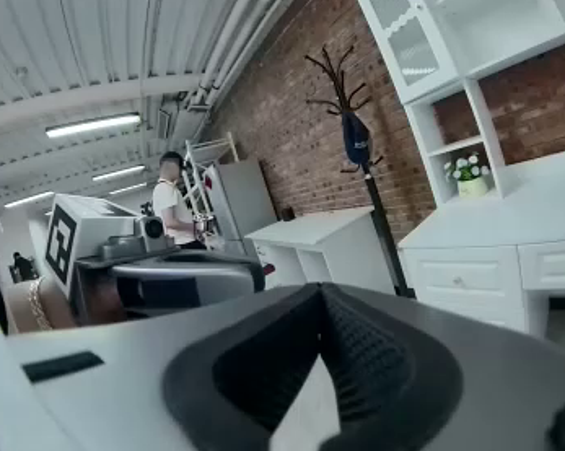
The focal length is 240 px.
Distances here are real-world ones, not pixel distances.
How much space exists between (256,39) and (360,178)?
67.12 inches

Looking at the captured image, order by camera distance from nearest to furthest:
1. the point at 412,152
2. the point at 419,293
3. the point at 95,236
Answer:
1. the point at 95,236
2. the point at 419,293
3. the point at 412,152

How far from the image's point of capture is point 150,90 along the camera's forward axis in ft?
8.90

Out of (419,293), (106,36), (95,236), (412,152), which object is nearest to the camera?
(95,236)

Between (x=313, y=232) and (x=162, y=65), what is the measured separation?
2.74m

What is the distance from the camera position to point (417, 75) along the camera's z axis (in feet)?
2.60

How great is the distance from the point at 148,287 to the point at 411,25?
1.18m

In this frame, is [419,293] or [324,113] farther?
[324,113]

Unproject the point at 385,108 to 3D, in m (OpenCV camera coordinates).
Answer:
(0.620, -0.699, 1.290)

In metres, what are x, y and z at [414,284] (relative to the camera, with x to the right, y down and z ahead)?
(0.477, 0.235, 0.850)

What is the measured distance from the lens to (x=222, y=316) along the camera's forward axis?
8.2cm

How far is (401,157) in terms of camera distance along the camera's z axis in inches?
53.01

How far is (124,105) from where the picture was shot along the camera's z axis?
9.460 feet

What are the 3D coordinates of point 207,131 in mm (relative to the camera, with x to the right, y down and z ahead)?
(-1382, -1633, 4153)

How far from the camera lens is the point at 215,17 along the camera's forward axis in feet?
6.26

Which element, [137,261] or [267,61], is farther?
[267,61]

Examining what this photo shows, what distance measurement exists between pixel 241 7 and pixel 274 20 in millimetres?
417

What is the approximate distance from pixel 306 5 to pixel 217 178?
73.19 inches

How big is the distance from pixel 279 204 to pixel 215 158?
1422 mm

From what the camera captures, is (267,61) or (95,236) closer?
(95,236)

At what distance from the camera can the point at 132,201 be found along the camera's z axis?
4.73m

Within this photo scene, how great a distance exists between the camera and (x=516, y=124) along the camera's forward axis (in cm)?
74.0

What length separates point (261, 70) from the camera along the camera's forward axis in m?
2.21
